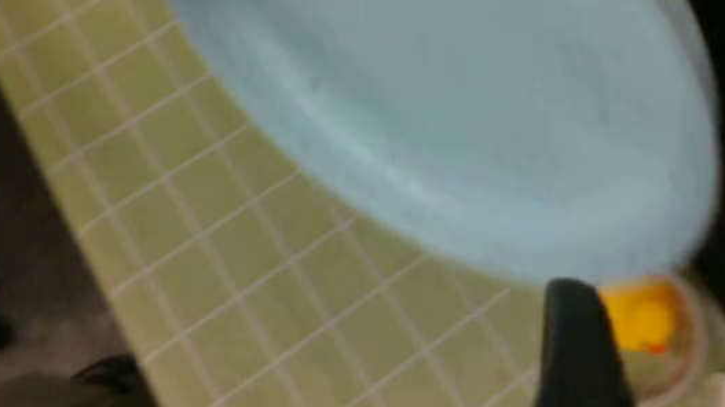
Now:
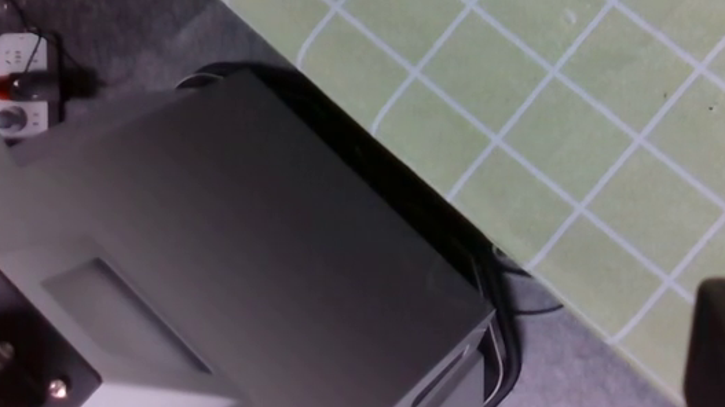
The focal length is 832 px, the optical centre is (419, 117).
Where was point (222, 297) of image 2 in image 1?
out of view
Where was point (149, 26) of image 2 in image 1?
[81, 300]
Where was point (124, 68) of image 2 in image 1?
[42, 332]
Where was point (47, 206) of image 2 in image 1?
out of view
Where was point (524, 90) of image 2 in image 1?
out of view
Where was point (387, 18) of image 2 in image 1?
out of view
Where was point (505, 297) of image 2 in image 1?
out of view
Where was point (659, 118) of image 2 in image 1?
out of view
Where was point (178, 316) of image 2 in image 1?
out of view
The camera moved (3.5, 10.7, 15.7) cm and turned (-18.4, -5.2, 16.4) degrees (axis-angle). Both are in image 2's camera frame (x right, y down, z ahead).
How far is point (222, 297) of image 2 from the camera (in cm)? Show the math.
In image 1: out of view, so can't triangulate
Estimated depth ≈ 69.0 cm
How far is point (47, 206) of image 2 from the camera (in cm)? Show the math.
In image 1: out of view, so can't triangulate
Estimated depth ≈ 63.3 cm
